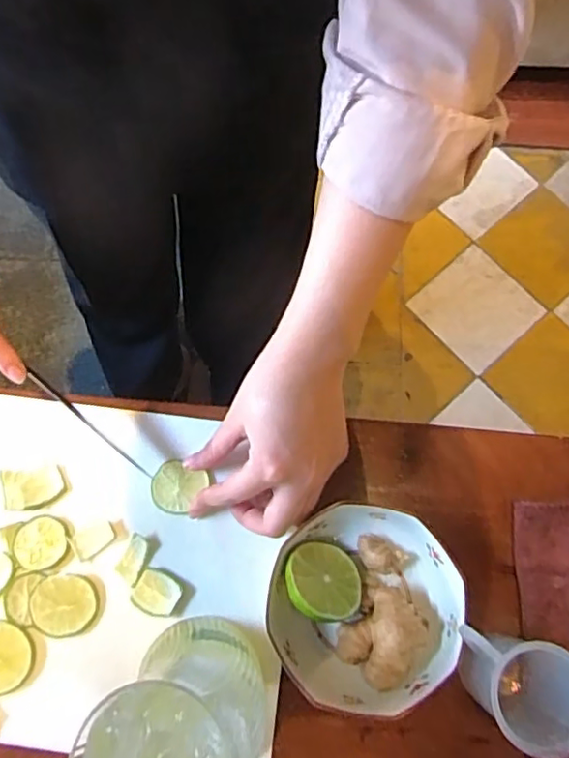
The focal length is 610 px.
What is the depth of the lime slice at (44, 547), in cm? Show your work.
Endpoints: (11, 546), (69, 546)
Real size ≈ 3.7 cm
Size in the image = 69 - 11 = 58 px
Depth = focal length · real size / size in the image = 610 · 3.7 / 58 = 38.9 cm
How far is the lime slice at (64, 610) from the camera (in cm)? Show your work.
Endpoints: (29, 606), (99, 606)
Real size ≈ 4.5 cm
Size in the image = 99 - 29 = 70 px
Depth = focal length · real size / size in the image = 610 · 4.5 / 70 = 39.2 cm
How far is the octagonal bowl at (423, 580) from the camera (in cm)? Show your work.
Endpoints: (368, 505), (368, 717)
Real size ≈ 13.2 cm
Size in the image = 717 - 505 = 212 px
Depth = focal length · real size / size in the image = 610 · 13.2 / 212 = 38.0 cm
